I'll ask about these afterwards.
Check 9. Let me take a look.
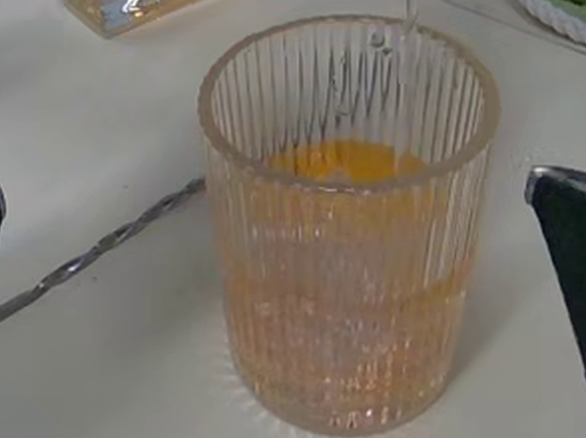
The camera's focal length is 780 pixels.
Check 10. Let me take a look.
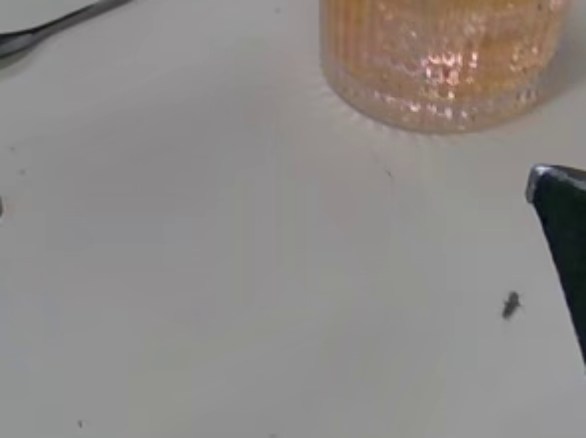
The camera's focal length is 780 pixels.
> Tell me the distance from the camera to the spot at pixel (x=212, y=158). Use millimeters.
Roughly 214 mm.
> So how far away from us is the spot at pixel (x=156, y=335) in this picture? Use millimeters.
Roughly 177 mm.
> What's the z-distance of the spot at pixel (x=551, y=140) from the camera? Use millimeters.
Roughly 216 mm.
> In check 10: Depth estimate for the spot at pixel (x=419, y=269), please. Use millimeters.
Roughly 189 mm.
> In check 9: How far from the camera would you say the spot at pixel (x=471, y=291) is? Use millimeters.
Roughly 259 mm.
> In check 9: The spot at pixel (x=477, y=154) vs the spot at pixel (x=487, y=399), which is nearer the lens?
The spot at pixel (x=477, y=154).
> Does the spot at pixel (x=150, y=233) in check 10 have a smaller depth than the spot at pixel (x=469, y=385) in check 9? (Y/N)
Y.
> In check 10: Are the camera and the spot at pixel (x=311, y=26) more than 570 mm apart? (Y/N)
N.
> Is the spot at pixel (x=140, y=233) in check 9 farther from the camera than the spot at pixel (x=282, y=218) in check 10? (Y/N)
Y.
